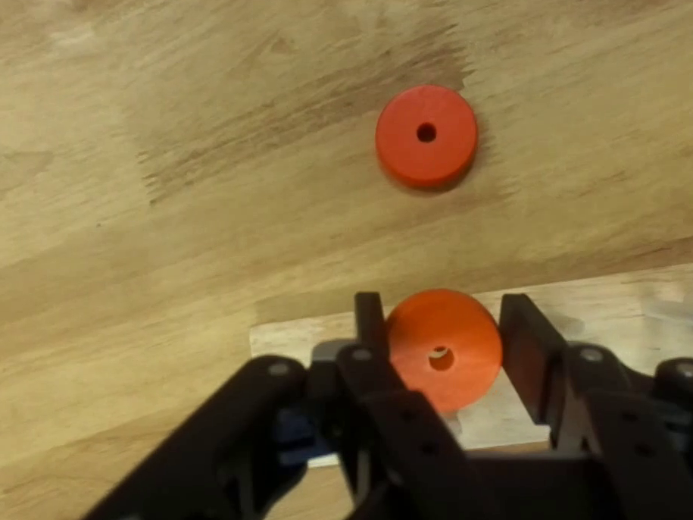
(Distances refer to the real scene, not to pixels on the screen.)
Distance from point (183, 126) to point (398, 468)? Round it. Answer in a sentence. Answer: Point (183, 126) lies at a distance from point (398, 468) of about 18 cm.
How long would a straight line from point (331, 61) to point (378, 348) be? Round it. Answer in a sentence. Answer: Point (378, 348) lies at a distance from point (331, 61) of about 13 cm.
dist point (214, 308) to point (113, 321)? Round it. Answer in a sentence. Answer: A straight line from point (214, 308) to point (113, 321) would be 4 cm long.
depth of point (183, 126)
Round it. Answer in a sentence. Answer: The estimated depth of point (183, 126) from the camera is 22 cm.
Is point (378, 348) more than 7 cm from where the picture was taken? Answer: Yes
